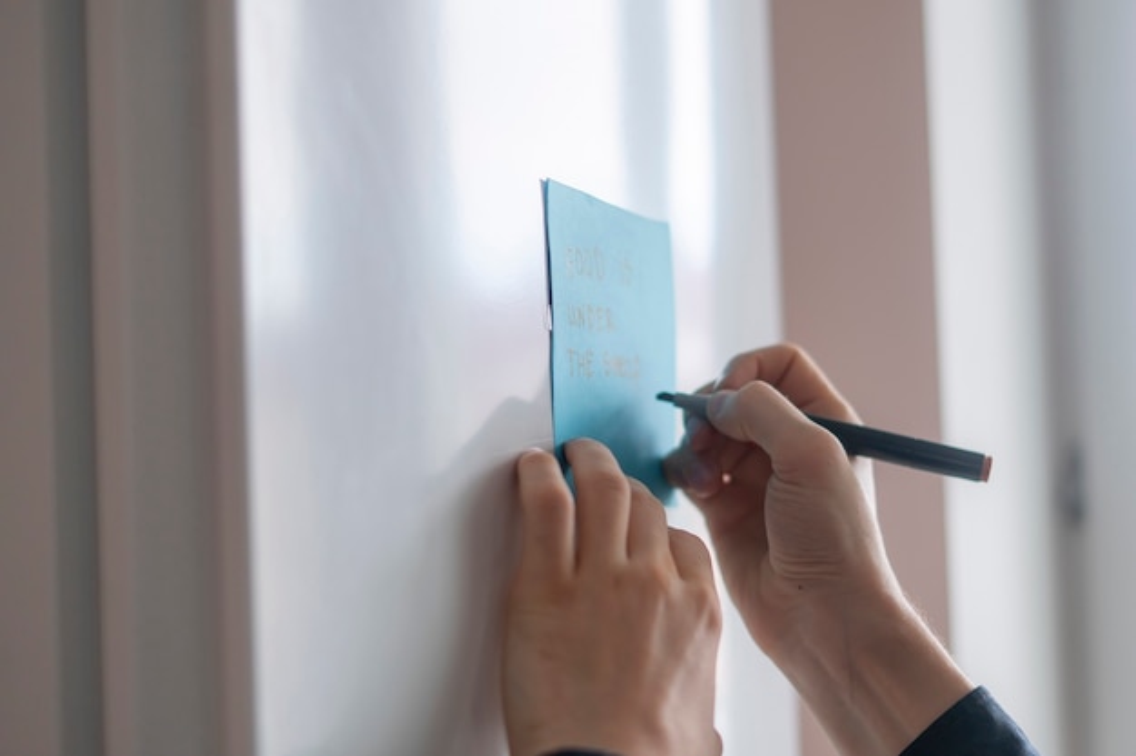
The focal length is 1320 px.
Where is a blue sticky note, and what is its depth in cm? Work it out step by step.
Position in the image: (610, 330)
Opposite edges: (588, 196), (665, 501)
Size in the image = sqrt((665 - 588)^2 + (501 - 196)^2) = 315 px
Real size: about 10.8 cm
Depth = focal length * real size / size in the image = 1320 * 10.8 / 315 = 45.3 cm
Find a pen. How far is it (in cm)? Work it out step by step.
Position in the image: (877, 443)
Opposite edges: (656, 396), (989, 468)
Size in the image = sqrt((989 - 656)^2 + (468 - 396)^2) = 341 px
Real size: about 12.4 cm
Depth = focal length * real size / size in the image = 1320 * 12.4 / 341 = 48.0 cm
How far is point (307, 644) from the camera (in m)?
0.335
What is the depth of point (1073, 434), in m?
0.721
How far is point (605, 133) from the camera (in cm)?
45.5
